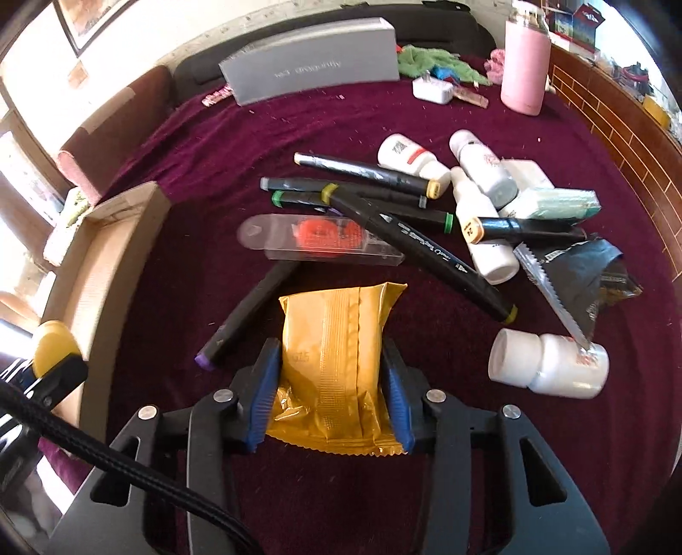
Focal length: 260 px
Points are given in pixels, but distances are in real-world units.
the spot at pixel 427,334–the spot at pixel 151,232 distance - 27.9 cm.
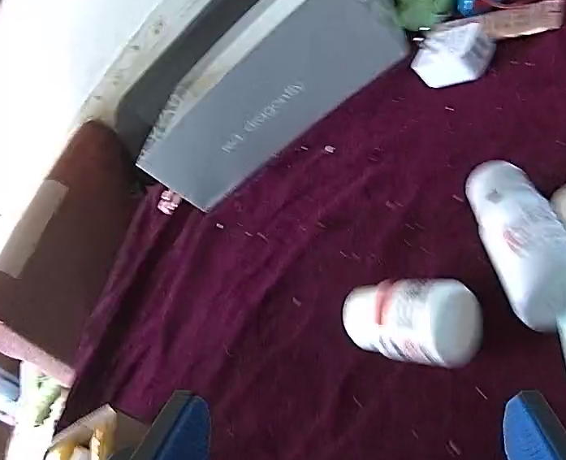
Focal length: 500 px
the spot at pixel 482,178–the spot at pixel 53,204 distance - 165.3 cm.
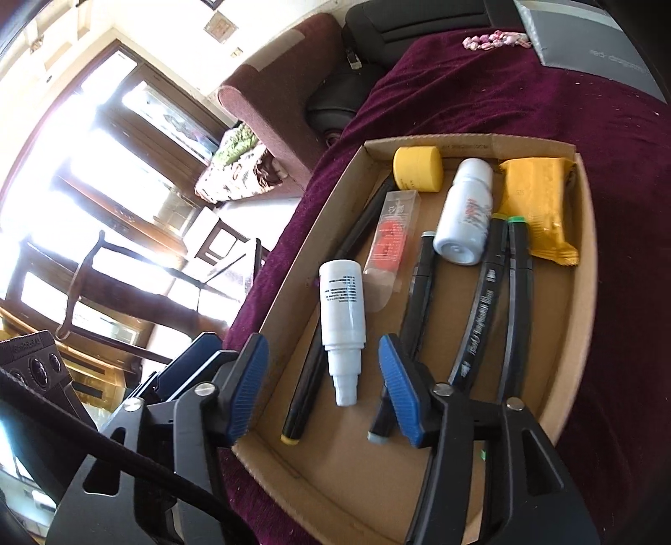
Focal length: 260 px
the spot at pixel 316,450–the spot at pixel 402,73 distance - 48.8 cm.
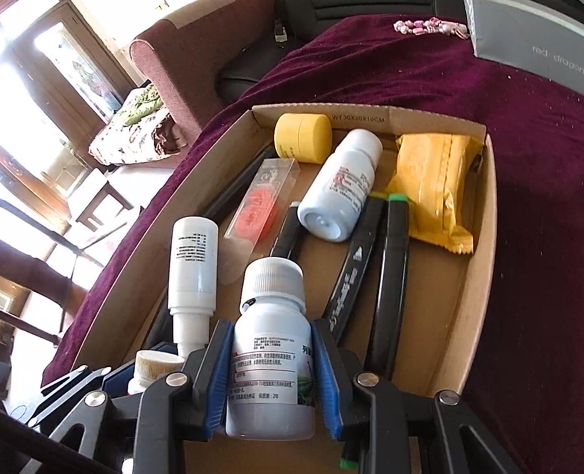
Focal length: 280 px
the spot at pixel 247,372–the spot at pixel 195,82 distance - 127.3 cm.
